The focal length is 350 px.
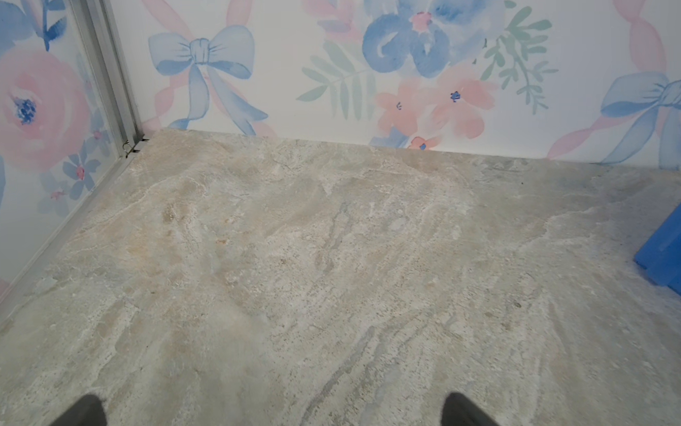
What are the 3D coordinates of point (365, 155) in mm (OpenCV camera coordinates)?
(26, -68, 448)

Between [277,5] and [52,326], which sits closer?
[52,326]

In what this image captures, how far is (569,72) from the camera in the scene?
1.414 feet

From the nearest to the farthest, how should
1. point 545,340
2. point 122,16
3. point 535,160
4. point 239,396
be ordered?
point 239,396
point 545,340
point 122,16
point 535,160

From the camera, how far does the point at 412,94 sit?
43.7 centimetres

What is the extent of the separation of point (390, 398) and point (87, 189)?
1.287 ft

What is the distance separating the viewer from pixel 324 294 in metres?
0.287

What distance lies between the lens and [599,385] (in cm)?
27.4

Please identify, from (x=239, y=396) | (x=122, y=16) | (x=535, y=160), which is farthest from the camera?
(x=535, y=160)

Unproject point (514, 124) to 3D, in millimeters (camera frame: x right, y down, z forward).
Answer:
(200, -100, 459)

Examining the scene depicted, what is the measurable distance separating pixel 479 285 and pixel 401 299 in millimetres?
71

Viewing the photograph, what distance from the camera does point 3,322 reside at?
0.746ft

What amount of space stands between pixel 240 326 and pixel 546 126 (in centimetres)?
41.5

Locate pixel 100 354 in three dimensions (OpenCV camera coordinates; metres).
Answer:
(-0.172, 0.096, 0.222)

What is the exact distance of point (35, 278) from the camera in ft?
0.856

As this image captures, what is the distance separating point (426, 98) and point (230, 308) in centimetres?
32.4

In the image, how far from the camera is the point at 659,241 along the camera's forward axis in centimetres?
34.5

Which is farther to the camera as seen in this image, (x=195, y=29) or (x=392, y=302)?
(x=195, y=29)

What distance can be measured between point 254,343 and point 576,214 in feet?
1.154

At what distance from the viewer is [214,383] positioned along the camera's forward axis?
0.726ft

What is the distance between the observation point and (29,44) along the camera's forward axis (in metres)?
0.288

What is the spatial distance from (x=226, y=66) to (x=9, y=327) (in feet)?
1.104
